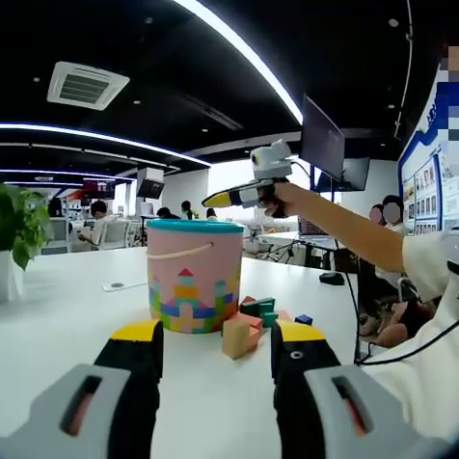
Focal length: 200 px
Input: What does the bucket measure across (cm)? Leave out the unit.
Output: 17.1
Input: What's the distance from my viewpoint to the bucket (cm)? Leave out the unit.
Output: 32.9
